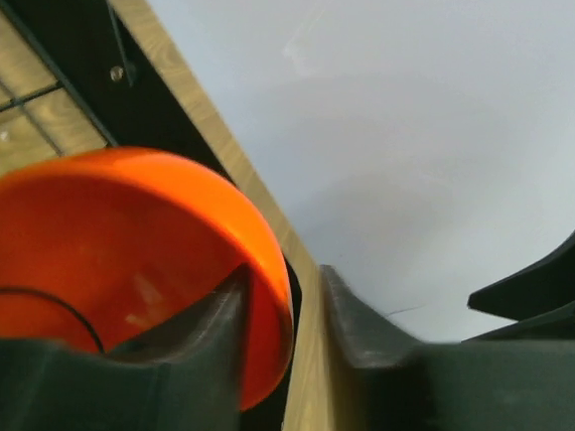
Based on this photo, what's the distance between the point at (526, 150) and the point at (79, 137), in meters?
Roughly 0.432 meters
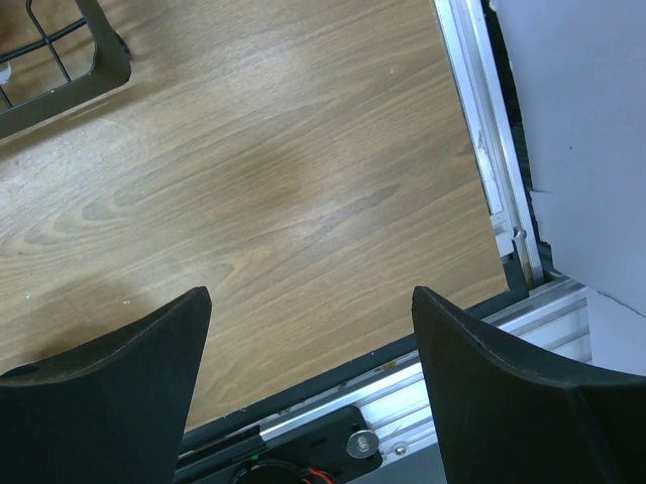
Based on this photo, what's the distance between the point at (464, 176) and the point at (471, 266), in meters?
Roughly 0.074 meters
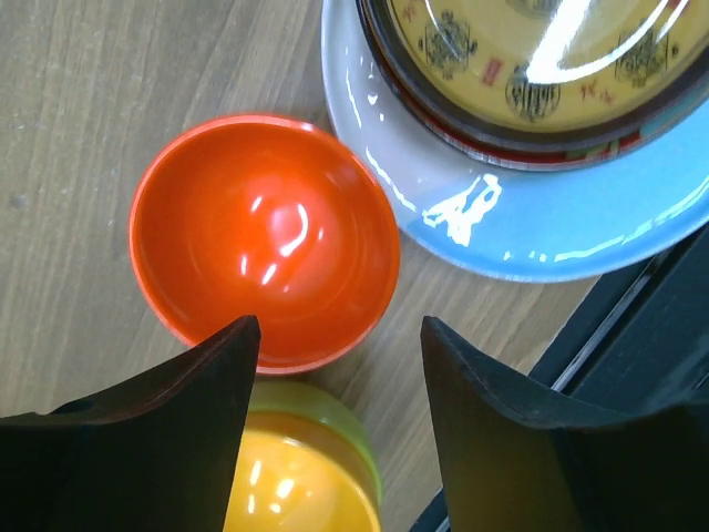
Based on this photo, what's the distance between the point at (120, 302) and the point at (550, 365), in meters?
Roughly 0.258 meters
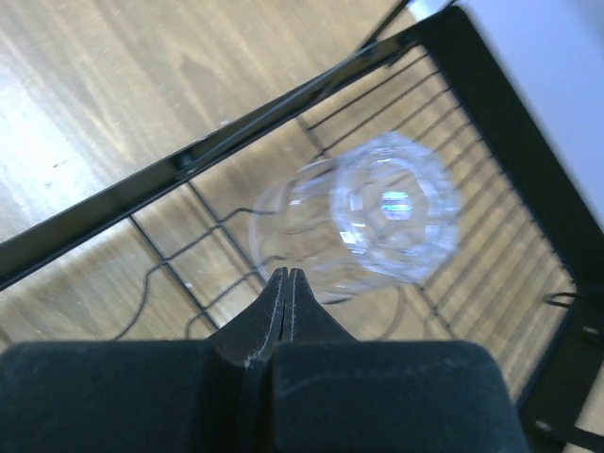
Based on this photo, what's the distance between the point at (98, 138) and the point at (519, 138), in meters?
Roughly 0.315 meters
